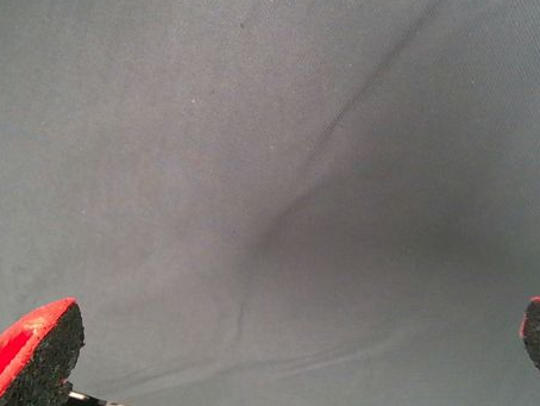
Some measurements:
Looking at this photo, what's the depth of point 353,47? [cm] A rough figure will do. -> ~19 centimetres
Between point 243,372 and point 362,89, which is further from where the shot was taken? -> point 243,372
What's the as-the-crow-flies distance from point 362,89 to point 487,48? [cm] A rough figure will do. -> ~5 centimetres
